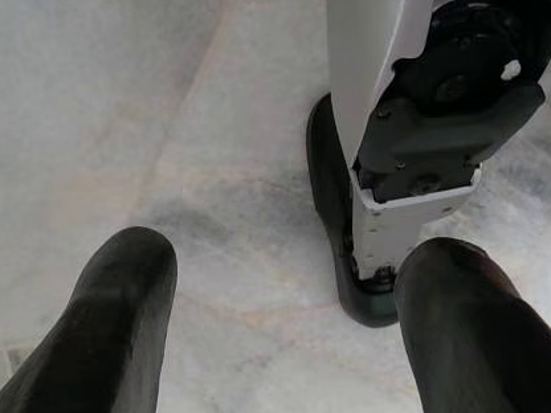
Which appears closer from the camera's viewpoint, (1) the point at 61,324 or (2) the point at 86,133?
(1) the point at 61,324

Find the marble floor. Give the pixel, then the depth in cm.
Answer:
(23, 126), 46.0 cm

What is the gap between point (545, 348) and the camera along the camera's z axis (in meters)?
0.07

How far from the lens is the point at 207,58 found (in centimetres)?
46.2

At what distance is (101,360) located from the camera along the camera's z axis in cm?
6.2

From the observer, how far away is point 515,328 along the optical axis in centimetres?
7.4

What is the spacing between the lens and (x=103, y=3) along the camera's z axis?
45.4 cm

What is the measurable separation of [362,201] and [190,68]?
246 millimetres

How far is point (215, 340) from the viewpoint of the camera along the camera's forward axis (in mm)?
479

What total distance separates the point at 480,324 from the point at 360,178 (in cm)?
18.4

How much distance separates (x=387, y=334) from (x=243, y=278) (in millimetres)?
140

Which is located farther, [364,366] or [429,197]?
[364,366]

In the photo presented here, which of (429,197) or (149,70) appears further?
(149,70)

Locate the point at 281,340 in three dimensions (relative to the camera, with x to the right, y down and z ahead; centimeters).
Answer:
(0.5, 12.3, 48.1)

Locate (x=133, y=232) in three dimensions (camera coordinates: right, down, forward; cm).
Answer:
(-2.7, 0.5, 10.2)

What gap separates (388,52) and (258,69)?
30.2 cm

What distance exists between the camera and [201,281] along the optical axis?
18.79 inches

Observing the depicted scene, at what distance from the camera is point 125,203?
47.0cm
